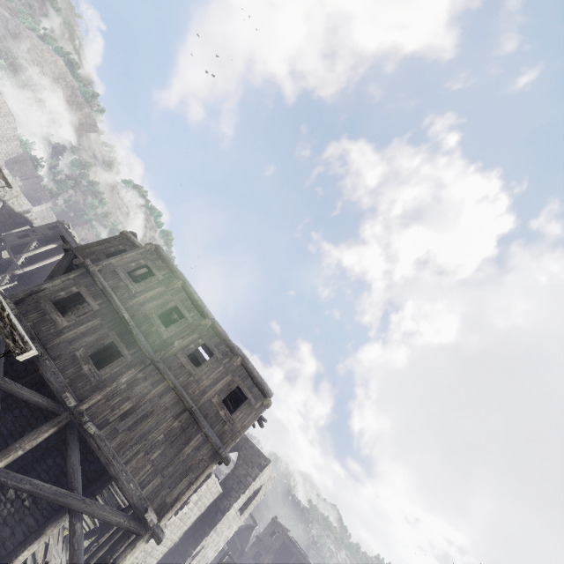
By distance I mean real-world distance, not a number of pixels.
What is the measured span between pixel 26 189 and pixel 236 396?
67.1 m

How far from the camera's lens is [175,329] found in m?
12.0

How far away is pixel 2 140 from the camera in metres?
45.3

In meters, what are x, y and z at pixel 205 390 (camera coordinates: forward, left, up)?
(11.50, 3.11, -4.44)

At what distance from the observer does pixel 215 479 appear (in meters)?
22.0

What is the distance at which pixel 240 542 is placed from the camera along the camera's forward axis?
35656mm

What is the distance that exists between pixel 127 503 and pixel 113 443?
334 inches

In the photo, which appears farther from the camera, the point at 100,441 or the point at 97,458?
the point at 97,458

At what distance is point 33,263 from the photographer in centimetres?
2784

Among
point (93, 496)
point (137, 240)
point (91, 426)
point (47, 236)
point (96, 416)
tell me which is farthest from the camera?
point (47, 236)

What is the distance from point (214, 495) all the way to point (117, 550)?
15.5 m

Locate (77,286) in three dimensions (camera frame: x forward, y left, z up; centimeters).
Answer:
(1105, 800, -19)

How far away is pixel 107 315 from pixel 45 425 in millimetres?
3939

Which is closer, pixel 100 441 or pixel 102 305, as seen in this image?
pixel 100 441

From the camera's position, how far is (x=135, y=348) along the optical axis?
11.1 meters

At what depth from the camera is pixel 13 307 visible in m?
9.60

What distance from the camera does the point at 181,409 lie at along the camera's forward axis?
10.8m

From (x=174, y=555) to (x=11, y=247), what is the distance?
3262 cm

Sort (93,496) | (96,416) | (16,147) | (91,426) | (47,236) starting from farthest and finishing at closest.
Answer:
(16,147), (47,236), (93,496), (96,416), (91,426)

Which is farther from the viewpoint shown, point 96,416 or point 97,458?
point 97,458

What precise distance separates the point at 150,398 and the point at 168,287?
15.2 feet

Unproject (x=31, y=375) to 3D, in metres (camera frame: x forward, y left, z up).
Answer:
(11.01, 9.79, -3.66)

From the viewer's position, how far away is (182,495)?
9.77 m
